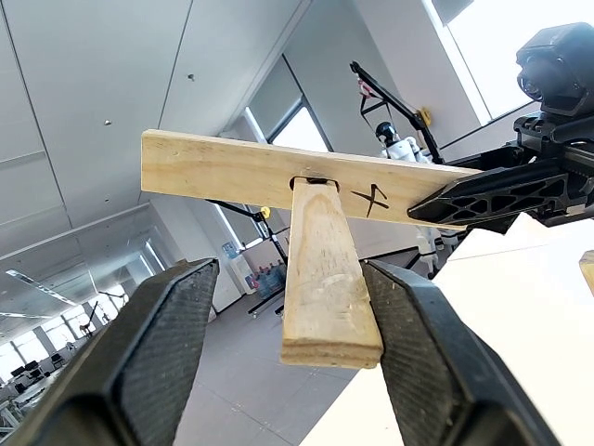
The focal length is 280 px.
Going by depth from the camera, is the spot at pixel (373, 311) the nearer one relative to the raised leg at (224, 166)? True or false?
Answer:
true
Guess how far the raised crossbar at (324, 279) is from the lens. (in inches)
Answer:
4.0 inches
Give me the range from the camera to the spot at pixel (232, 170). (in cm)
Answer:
15.8 centimeters
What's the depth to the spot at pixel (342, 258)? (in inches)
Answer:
4.4 inches
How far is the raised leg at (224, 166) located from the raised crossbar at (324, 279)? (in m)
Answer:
0.094 meters
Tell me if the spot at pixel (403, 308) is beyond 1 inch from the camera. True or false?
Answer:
true
